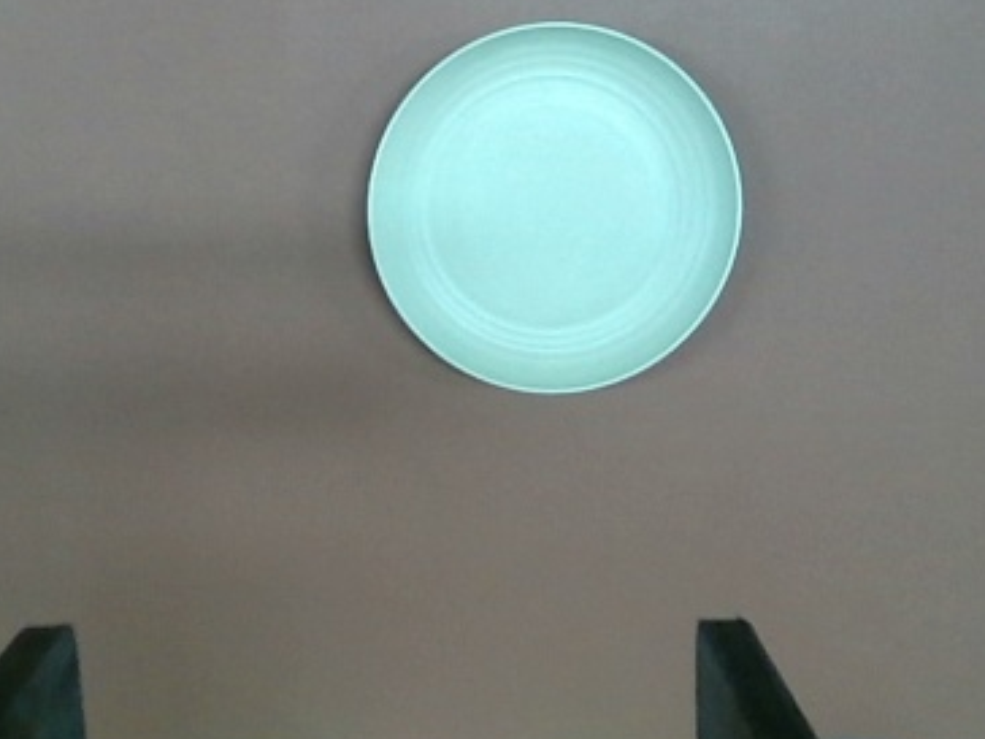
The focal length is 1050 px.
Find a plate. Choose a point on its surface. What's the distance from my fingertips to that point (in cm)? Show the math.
Where the fingertips would meet: at (389, 640), depth ≈ 16.4 cm
Plate: at (556, 174), depth ≈ 64.4 cm
Ahead = object depth - fingertip depth = 64.4 - 16.4 = 48.0 cm
Right of the fingertips ≈ 7.1 cm
Down from the fingertips ≈ -11.1 cm
Distance = √(ahead² + right² + down²) = √(48.0² + 7.1² + (-11.1)²) = 49.8 cm
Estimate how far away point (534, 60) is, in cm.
63.0
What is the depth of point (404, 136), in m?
0.63
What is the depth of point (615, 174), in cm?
64.3
